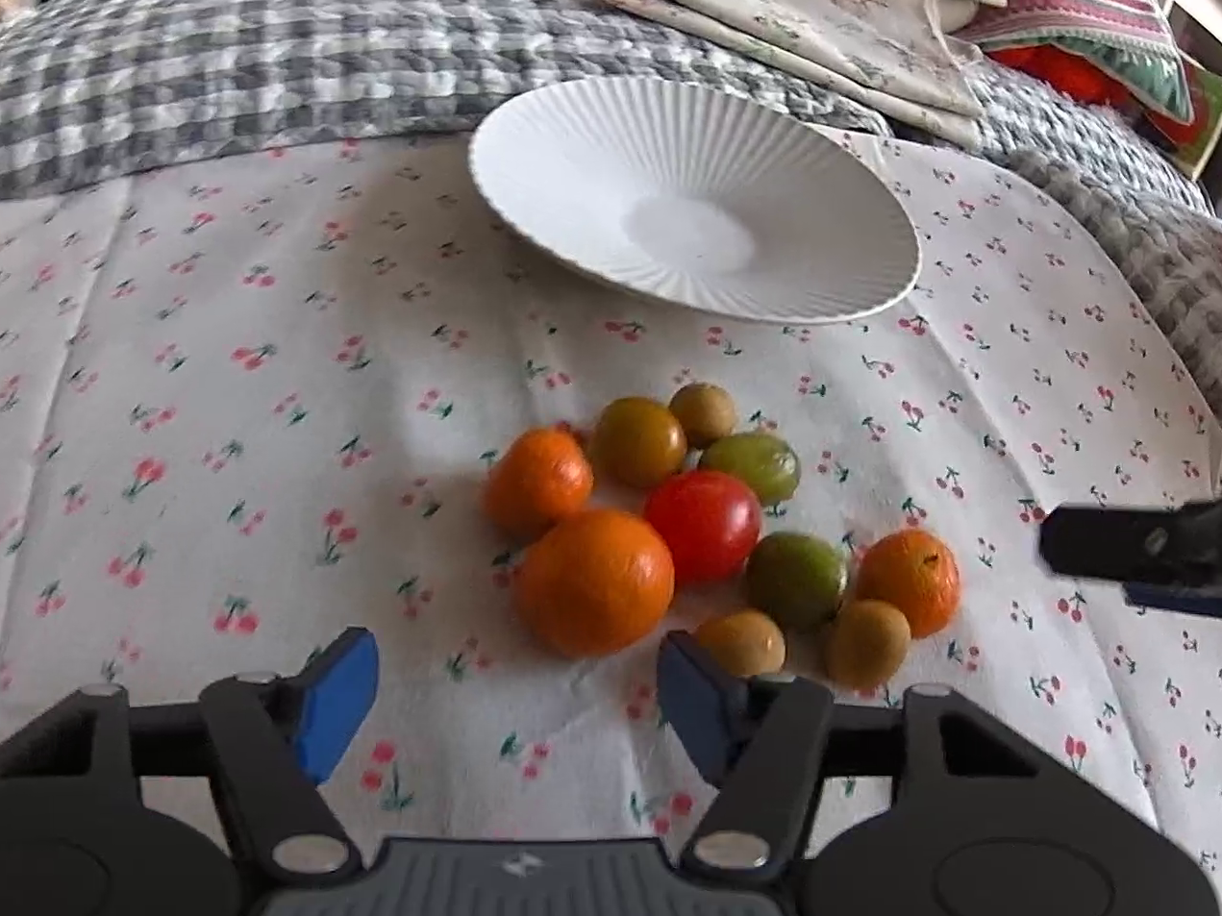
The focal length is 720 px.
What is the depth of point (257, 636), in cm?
20.2
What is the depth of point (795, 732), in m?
0.081
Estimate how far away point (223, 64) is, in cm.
33.6
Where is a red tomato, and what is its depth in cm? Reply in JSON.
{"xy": [709, 520], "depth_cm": 21.1}
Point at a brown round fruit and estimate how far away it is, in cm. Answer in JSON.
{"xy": [868, 637], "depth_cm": 19.2}
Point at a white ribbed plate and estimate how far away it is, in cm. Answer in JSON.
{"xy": [686, 195], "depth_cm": 35.3}
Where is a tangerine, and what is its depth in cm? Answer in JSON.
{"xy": [596, 581], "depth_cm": 18.7}
